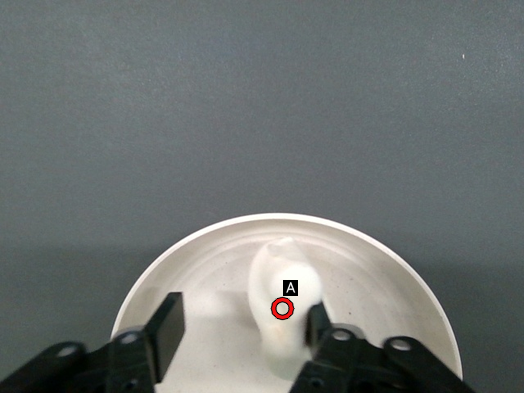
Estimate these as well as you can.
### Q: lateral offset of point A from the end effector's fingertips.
Right: 0.7 inches

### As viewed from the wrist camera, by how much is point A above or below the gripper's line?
Up: 0.5 inches

